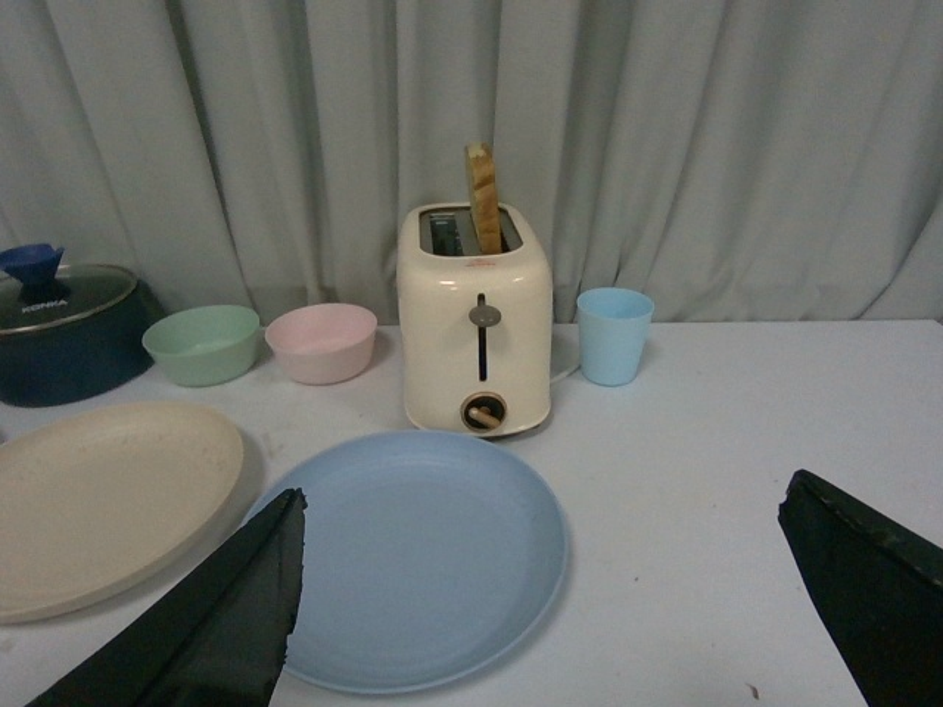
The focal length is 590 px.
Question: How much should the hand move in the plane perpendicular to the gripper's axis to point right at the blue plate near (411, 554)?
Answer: Left: 5.2 cm, down: 26.0 cm

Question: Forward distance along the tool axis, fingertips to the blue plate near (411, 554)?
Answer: 21.7 cm

